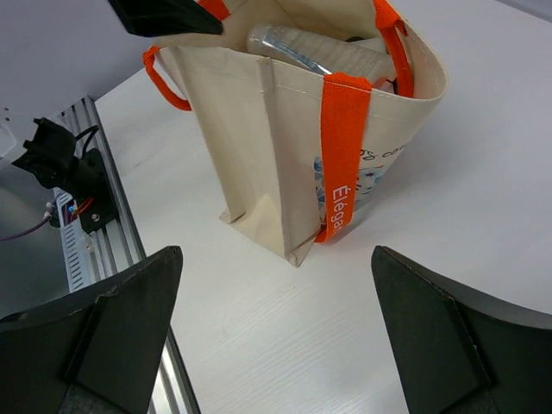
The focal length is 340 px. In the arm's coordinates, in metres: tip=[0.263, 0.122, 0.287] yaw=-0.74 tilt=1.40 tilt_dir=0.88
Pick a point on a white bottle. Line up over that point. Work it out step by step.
White bottle: at (324, 55)
Where the gripper would land: (347, 344)
Gap right in the picture ~ 0.024 m (as if seen from straight overhead; perspective puts the point's pixel left of the landing spot)
Gap up in the picture ~ 0.287 m
Picture right, in the arm's axes = (cos(yaw), sin(yaw)) = (cos(-0.74), sin(-0.74)) = (0.738, -0.674)
Picture up, in the arm's axes = (-sin(yaw), cos(yaw)) = (0.674, 0.738)
Move = gap right * picture right + gap up * picture up = 0.024 * (0.738, -0.674) + 0.287 * (0.674, 0.738) = (0.211, 0.196) m
New position = tip + move = (0.263, 0.122) + (0.211, 0.196) = (0.474, 0.318) m
Length of the move = sqrt(0.211**2 + 0.196**2) = 0.288 m
Lined up before the move (within 0.02 m)? 0.288 >= 0.02, so no
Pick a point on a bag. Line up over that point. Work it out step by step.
Bag: at (302, 141)
Where the gripper would land: (347, 344)
Gap right in the picture ~ -0.008 m
Gap up in the picture ~ 0.165 m
Picture right, in the arm's axes = (cos(yaw), sin(yaw)) = (cos(-0.74), sin(-0.74)) = (0.738, -0.674)
Picture up, in the arm's axes = (-sin(yaw), cos(yaw)) = (0.674, 0.738)
Move = gap right * picture right + gap up * picture up = -0.008 * (0.738, -0.674) + 0.165 * (0.674, 0.738) = (0.105, 0.127) m
New position = tip + move = (0.263, 0.122) + (0.105, 0.127) = (0.368, 0.249) m
Length of the move = sqrt(0.105**2 + 0.127**2) = 0.165 m
Lined up before the move (within 0.02 m)? 0.165 >= 0.02, so no
